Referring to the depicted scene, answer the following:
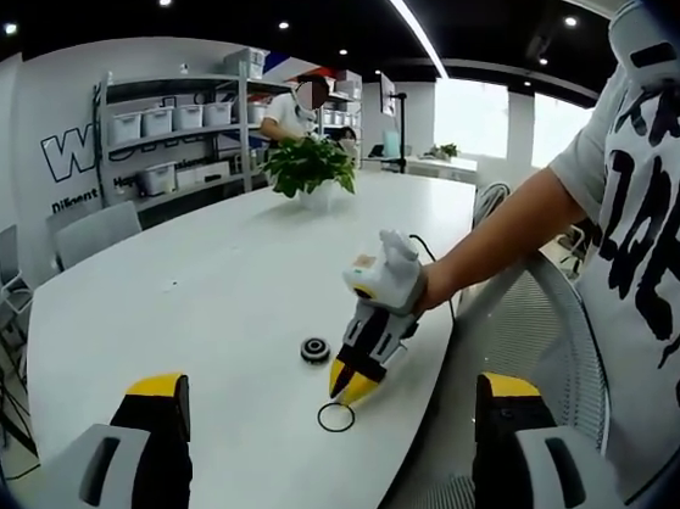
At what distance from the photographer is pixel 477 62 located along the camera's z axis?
3.265 m

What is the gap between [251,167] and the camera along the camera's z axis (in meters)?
2.680

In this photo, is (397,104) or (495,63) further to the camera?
(397,104)

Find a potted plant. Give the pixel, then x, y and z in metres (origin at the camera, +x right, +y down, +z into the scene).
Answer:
(313,166), at (-0.097, -0.326, 0.913)

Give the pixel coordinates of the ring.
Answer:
[334,417]

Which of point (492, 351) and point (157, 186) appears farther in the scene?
point (157, 186)

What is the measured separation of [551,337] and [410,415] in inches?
7.62

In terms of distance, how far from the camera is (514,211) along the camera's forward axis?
0.866 feet

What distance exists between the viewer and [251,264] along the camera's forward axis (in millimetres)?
618

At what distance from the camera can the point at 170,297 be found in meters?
0.482

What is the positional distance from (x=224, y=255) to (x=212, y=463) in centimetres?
56.2

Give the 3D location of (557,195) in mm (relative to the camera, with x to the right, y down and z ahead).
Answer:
(267, -75, 228)

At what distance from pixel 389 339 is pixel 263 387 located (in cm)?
18.3

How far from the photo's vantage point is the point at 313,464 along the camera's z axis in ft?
0.691

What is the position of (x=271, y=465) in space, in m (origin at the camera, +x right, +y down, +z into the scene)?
(-0.076, 0.230, 0.204)

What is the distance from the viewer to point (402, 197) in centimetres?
122.8

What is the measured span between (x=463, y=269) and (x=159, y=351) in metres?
0.486

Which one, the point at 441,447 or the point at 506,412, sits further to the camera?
the point at 441,447

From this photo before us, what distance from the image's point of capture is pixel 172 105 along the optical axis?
6.413 ft
